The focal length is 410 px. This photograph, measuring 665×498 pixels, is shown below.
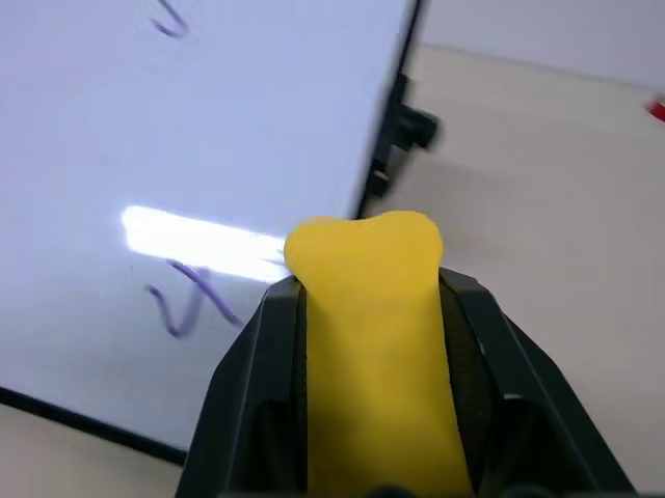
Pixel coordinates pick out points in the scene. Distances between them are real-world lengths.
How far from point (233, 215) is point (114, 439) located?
0.077 meters

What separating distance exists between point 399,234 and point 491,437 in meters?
0.048

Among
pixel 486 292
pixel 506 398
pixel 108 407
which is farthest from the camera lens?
pixel 108 407

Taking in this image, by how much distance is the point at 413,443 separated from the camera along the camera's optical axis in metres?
0.078

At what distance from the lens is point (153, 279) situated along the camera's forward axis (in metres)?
0.132

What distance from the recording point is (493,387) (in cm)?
6.3

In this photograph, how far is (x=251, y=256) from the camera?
0.134 meters

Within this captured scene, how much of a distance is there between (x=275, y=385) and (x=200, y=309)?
75 mm

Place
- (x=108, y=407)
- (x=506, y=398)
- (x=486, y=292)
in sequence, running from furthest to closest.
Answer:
(x=108, y=407), (x=486, y=292), (x=506, y=398)

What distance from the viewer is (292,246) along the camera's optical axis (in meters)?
0.098

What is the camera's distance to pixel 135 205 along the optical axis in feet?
0.454

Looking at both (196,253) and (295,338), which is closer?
(295,338)

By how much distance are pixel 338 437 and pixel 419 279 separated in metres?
0.037

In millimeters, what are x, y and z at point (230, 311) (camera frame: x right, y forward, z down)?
(-31, 129, 20)

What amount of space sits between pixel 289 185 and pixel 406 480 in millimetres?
96

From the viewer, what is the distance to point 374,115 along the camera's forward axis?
148 mm

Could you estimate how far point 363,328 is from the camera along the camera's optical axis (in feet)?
0.290

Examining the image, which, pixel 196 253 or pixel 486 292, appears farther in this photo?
pixel 196 253

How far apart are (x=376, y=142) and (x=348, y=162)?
0.042ft

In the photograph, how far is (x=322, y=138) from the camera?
0.479 ft

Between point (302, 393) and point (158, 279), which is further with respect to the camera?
point (158, 279)

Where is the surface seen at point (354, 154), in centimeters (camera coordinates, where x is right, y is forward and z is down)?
(1.0, 14.4, -3.3)

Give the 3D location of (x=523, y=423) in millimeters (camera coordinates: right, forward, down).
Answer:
(30, 62, 27)
